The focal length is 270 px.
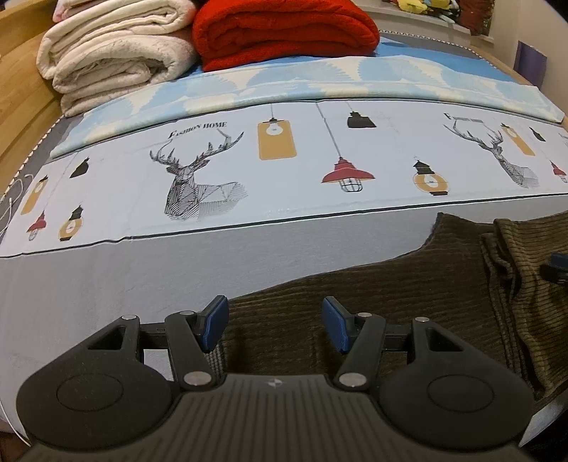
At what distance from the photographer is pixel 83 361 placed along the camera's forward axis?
0.056 m

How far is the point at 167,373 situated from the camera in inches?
8.70

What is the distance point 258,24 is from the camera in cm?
55.6

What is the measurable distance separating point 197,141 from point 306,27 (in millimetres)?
499

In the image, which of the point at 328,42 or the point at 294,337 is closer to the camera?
the point at 294,337

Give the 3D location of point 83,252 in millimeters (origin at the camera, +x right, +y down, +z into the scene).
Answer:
(-302, 23, 333)

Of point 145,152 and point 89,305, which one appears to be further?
point 145,152

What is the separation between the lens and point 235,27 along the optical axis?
56.1 centimetres

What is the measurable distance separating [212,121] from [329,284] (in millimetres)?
421

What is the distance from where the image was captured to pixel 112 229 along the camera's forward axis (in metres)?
0.354

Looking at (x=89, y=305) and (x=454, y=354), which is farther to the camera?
(x=89, y=305)

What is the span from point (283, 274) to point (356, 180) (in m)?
0.179

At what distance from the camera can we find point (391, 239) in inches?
11.88

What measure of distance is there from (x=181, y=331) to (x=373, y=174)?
359 millimetres

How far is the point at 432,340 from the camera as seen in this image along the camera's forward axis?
0.080m

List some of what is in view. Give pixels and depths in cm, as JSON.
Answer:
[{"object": "bed", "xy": [106, 284], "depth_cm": 29.9}, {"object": "deer-print sheet", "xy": [284, 170], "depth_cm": 38.6}]

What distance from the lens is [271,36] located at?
0.604 metres

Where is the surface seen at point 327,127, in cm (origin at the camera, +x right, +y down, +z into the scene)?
(9.3, -20.3, 45.0)
